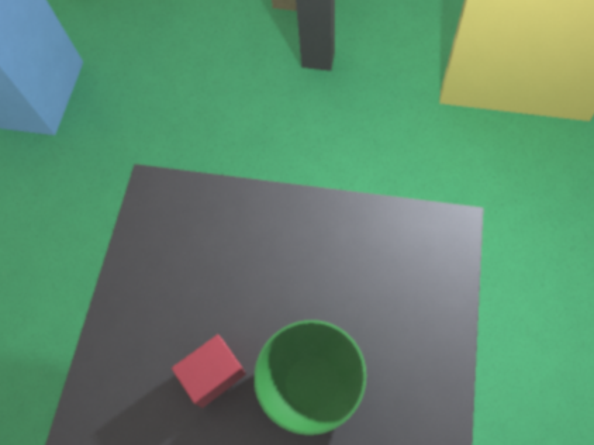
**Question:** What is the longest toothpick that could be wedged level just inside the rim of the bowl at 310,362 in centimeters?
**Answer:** roughly 16.1 cm

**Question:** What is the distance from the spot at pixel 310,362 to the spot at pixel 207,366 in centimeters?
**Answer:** roughly 16.6 cm

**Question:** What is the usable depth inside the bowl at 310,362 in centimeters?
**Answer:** roughly 7.6 cm

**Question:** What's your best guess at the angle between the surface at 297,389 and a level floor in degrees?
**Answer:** roughly 0°

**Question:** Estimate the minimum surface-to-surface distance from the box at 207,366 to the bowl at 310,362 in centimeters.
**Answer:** roughly 2.6 cm

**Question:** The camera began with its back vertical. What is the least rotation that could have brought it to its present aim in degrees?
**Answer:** roughly 66°

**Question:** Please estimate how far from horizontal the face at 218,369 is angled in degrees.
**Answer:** roughly 0°

